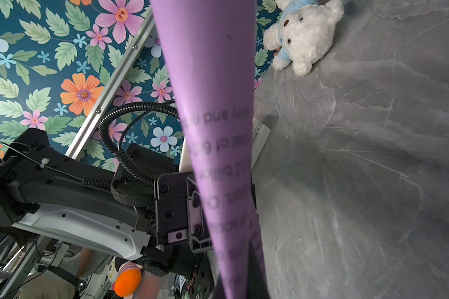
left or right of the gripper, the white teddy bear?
right
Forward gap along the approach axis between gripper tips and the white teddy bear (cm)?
41.9
